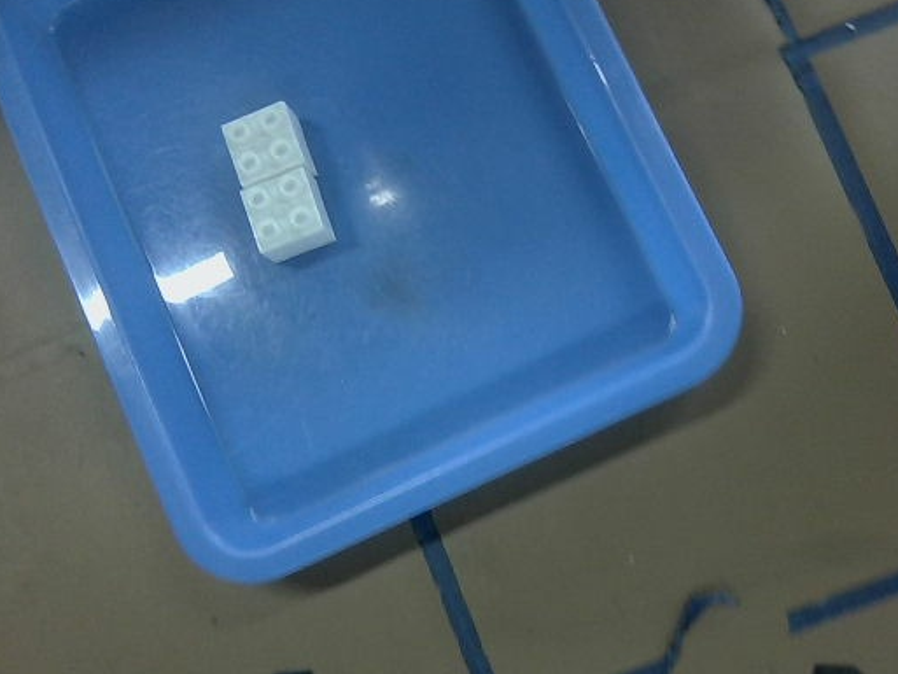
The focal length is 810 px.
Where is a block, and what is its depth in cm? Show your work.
Location: (268, 144)
Opposite edges: (234, 160), (303, 136)
Apparent size = sqrt((303 - 234)^2 + (160 - 136)^2) = 73 px
Real size ≈ 3.4 cm
Depth = focal length * real size / apparent size = 810 * 3.4 / 73 = 37.7 cm
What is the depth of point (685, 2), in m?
0.38
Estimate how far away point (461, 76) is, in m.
0.39
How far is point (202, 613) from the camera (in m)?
0.38
